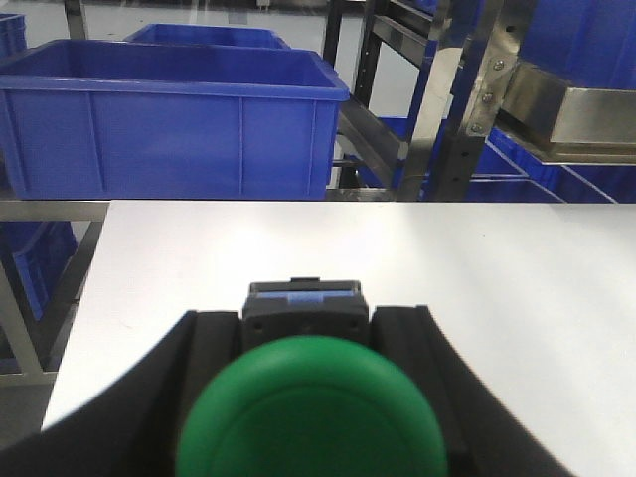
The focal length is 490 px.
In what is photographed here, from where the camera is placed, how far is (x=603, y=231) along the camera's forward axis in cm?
67.8

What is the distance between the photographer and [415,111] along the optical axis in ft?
2.337

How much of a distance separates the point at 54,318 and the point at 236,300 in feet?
2.465

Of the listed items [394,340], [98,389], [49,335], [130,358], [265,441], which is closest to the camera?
[265,441]

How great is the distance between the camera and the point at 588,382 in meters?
0.480

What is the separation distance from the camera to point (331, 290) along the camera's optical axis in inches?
4.91

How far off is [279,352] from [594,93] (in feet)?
2.135

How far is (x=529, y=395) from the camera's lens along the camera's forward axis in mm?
461

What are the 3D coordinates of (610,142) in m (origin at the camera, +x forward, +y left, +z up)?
(0.639, -0.393, 0.096)

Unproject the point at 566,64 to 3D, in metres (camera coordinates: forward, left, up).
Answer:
(0.731, -0.385, 0.226)

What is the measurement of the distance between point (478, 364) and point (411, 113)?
1.260 ft

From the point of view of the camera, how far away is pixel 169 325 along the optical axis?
1.544ft

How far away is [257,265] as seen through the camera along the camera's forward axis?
56.0 cm

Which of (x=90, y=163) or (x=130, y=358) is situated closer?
(x=130, y=358)

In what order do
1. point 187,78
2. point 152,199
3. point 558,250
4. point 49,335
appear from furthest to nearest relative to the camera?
point 49,335, point 187,78, point 152,199, point 558,250

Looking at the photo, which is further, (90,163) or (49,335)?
(49,335)

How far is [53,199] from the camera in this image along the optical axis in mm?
696

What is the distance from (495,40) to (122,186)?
0.551 meters

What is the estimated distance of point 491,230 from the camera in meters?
0.655

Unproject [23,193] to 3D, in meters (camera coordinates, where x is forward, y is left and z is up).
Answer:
(0.682, 0.389, 0.032)

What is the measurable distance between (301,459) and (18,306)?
0.911 m

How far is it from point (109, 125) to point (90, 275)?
22.2cm
